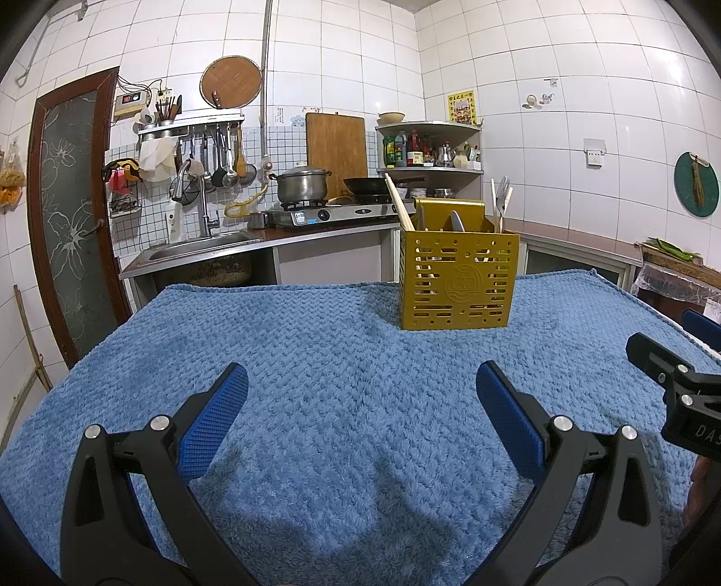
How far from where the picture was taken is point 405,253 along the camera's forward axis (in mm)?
327

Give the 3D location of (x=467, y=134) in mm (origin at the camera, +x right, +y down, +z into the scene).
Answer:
(769, -1094, 1671)

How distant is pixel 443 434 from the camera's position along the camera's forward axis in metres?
0.192

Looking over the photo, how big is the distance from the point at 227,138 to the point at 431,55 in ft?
5.950

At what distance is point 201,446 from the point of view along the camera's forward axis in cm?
6.3

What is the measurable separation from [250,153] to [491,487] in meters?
1.659

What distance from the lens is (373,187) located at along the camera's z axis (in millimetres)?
1438

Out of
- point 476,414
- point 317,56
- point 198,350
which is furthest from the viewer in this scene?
point 317,56

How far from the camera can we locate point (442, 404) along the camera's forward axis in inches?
8.90

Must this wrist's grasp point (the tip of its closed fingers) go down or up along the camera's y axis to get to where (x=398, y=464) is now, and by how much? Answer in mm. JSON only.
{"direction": "down", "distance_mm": 92}

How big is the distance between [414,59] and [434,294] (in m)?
2.448

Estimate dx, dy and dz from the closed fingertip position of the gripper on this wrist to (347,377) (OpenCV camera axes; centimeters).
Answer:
(-1.3, 5.5, 13.9)

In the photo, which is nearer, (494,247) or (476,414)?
(476,414)

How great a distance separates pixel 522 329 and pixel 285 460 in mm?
331

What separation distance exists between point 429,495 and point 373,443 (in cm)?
6.2

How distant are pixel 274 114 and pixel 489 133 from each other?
1.424 metres

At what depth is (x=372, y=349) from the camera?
31.5 cm

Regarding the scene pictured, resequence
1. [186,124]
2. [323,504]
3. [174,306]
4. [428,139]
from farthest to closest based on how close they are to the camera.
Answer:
[428,139], [186,124], [174,306], [323,504]

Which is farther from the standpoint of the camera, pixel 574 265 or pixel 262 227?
pixel 262 227

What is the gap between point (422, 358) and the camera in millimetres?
294

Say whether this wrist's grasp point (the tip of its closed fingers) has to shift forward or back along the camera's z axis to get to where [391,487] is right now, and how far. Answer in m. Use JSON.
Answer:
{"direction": "forward", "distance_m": 0.021}

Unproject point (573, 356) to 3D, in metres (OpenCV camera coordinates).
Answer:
(0.264, 0.085, 0.262)

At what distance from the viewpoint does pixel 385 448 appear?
0.184 m

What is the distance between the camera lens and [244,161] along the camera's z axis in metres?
1.307

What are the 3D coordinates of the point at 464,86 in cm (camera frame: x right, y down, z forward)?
(78.5, -150.4, 157.8)

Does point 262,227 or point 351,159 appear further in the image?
point 351,159

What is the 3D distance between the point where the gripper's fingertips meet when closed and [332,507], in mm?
107
